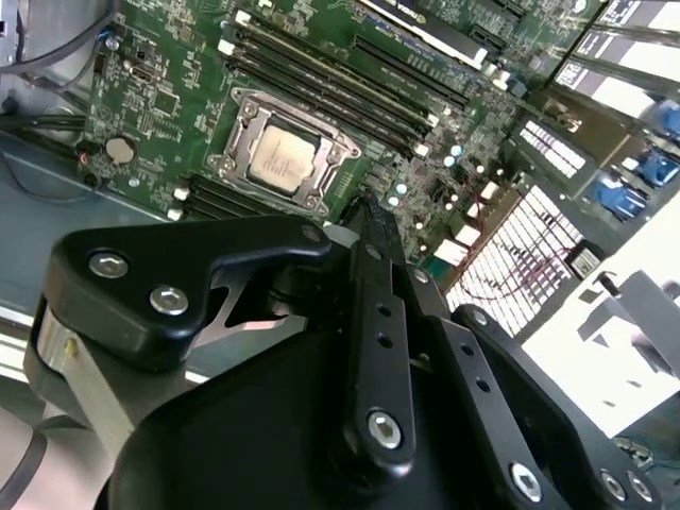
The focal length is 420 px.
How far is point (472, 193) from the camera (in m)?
0.34
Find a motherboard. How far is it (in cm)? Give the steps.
Location: (235, 106)
Endpoints: (85, 131), (508, 131)
Apparent span = 508 - 85 = 423 px
Real span ≈ 31.9 cm
Distance from the camera = focal length × real span / apparent span = 420 × 31.9 / 423 = 31.7 cm
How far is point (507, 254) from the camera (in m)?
0.29
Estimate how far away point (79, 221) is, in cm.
30.3
